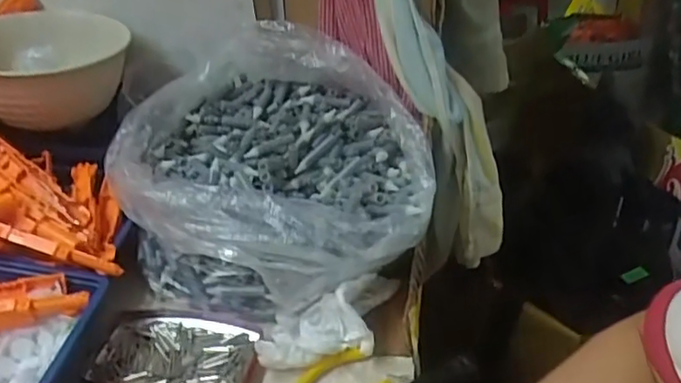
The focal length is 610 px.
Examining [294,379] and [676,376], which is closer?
[676,376]

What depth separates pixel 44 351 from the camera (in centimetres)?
43.4

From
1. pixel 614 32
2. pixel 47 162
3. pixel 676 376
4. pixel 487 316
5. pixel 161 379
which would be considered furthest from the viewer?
pixel 614 32

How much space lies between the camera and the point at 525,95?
2.772 ft

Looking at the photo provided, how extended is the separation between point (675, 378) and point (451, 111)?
0.260m

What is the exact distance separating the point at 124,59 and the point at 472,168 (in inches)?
14.10

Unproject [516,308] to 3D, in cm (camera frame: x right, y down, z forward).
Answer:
(18.1, 12.0, 63.4)

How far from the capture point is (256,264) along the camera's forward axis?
460 millimetres

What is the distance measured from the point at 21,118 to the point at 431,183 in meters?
0.392

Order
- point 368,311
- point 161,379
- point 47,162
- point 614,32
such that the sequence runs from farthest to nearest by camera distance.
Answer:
1. point 614,32
2. point 47,162
3. point 368,311
4. point 161,379

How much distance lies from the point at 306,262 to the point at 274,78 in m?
0.248

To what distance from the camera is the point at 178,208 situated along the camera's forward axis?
1.563 feet

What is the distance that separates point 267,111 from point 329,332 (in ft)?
0.815

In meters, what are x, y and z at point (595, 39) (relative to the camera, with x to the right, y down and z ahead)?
(0.740, -0.442, 1.763)

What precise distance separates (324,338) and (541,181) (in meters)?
0.406

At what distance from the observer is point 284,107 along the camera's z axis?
61.0cm

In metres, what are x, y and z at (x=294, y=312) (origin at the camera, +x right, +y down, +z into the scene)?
(-0.035, 0.093, 0.473)

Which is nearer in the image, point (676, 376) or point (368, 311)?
point (676, 376)

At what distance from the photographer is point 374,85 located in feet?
1.847

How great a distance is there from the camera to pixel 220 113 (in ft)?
2.021

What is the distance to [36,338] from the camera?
1.452ft

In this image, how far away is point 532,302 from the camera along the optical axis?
24.50 inches
